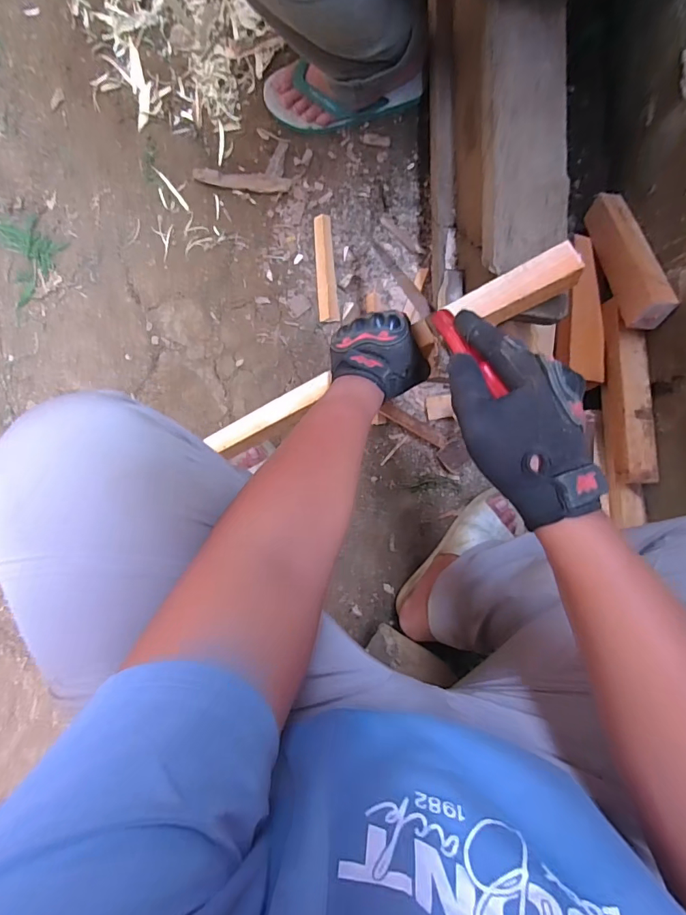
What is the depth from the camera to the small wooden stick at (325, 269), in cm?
76.1
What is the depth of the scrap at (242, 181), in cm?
76.1
